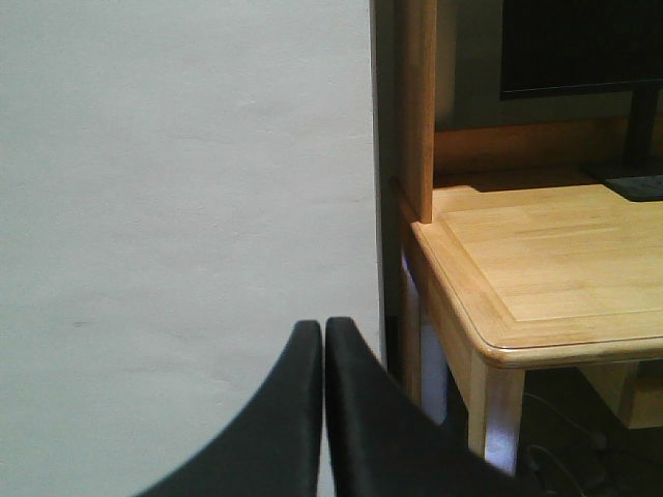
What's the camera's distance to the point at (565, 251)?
630 mm
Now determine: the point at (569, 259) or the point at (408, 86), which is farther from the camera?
The point at (408, 86)
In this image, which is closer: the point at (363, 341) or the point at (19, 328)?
The point at (363, 341)
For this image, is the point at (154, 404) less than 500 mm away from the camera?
No
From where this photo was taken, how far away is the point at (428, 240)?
700 mm
